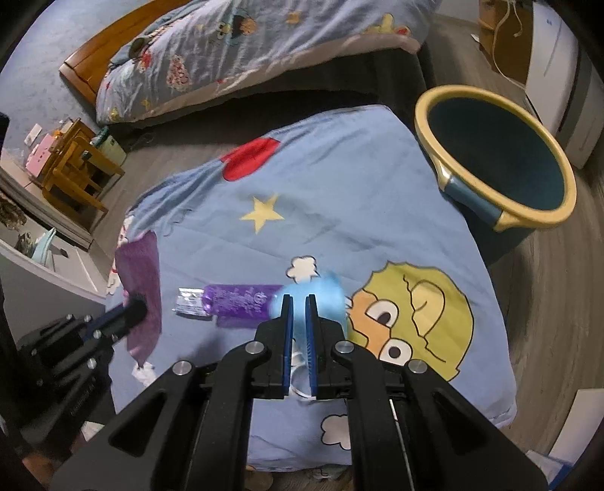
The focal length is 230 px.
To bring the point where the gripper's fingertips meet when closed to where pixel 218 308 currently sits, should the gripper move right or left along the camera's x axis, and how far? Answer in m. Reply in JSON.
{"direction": "left", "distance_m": 0.077}

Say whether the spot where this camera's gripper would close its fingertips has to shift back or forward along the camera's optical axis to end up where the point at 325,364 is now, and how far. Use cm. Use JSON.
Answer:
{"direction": "back", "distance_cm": 5.6}

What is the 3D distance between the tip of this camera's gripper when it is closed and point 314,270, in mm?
92

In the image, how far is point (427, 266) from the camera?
0.604 feet

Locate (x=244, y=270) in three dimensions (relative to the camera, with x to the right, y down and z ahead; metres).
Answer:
(-0.058, 0.025, 0.243)

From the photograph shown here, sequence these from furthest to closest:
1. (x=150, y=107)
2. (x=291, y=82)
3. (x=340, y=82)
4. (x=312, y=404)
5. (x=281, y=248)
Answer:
(x=150, y=107) > (x=291, y=82) > (x=340, y=82) > (x=281, y=248) > (x=312, y=404)

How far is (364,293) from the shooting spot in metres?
0.196

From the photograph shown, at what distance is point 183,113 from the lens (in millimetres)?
817

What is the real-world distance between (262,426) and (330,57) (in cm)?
55.3

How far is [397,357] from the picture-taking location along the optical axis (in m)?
0.163

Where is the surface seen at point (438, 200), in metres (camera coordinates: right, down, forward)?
(0.143, -0.048, 0.204)

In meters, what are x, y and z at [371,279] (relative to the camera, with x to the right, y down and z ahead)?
(0.064, 0.028, 0.199)

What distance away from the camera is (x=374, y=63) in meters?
0.355

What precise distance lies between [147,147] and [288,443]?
144.8 cm

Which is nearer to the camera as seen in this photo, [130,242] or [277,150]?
[130,242]

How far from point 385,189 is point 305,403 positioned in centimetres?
22.2

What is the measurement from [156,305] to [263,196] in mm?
176

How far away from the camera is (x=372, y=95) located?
44.8cm

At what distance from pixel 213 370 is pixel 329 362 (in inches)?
1.63

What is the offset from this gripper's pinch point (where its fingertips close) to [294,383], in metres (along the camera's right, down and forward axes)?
(-0.005, 0.082, 0.048)

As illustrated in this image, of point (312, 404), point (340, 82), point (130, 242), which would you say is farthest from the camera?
point (340, 82)

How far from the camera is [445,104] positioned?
0.819 ft

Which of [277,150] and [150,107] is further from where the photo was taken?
[150,107]

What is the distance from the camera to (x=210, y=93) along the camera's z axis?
0.591 m

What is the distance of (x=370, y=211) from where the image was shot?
0.225 meters

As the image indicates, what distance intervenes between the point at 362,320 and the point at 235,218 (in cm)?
18.8

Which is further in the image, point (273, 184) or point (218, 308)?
point (273, 184)
